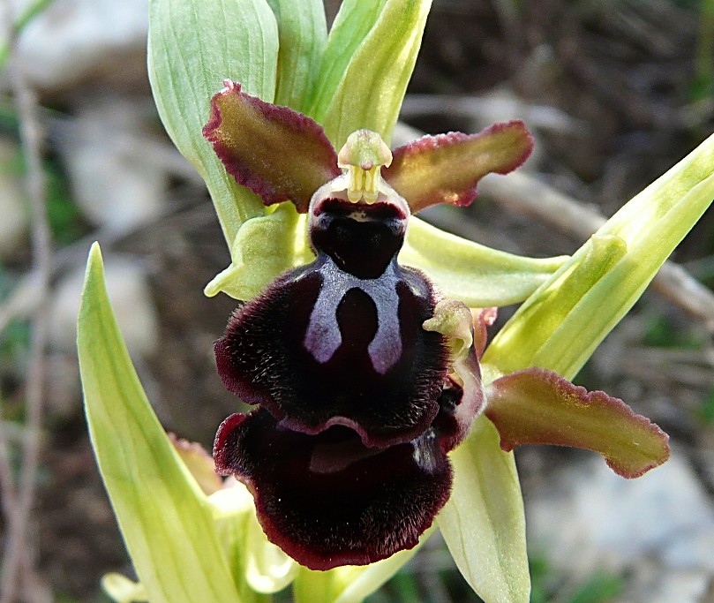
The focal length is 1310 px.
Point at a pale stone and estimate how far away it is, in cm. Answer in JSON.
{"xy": [114, 167], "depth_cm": 21.1}
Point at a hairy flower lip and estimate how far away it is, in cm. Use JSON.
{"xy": [339, 485], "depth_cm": 7.5}
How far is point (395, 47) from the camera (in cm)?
8.3
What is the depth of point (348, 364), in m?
0.075
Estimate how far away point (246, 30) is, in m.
0.085
